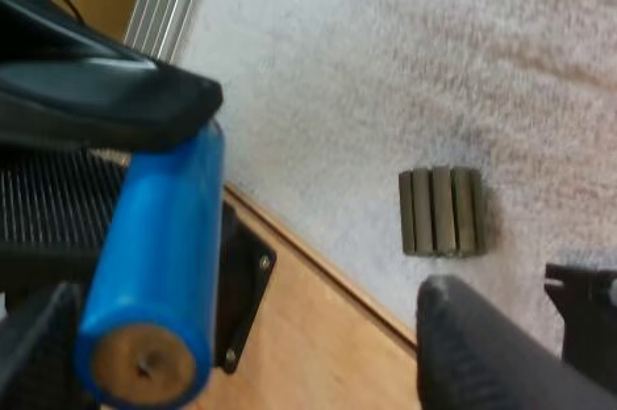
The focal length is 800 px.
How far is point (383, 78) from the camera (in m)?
0.481
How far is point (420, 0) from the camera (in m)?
0.467
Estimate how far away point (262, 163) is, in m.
0.564
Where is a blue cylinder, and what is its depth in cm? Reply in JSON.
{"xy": [145, 343], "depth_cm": 10.4}
